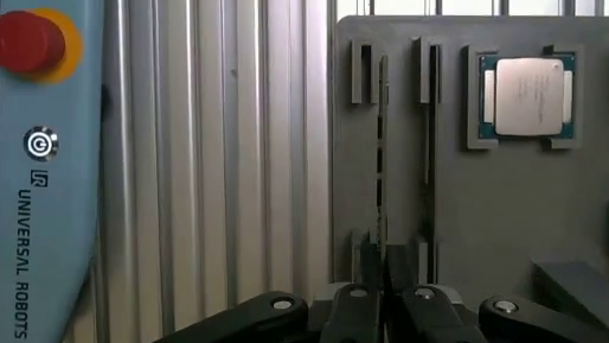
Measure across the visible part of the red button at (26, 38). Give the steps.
Physical size ≈ 2.8 cm
Edge pixels: (26, 12), (26, 72)
Size in pixels = 72 − 12 = 60 px
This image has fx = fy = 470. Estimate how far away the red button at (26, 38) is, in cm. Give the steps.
Distance = focal length × physical size / size in pixels = 470 × 2.8 / 60 = 21.9 cm
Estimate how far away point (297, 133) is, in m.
0.279
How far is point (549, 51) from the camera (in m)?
0.260
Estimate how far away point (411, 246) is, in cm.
27.0
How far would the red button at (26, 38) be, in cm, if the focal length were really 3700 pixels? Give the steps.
Distance = focal length × physical size / size in pixels = 3700 × 2.8 / 60 = 172.7 cm
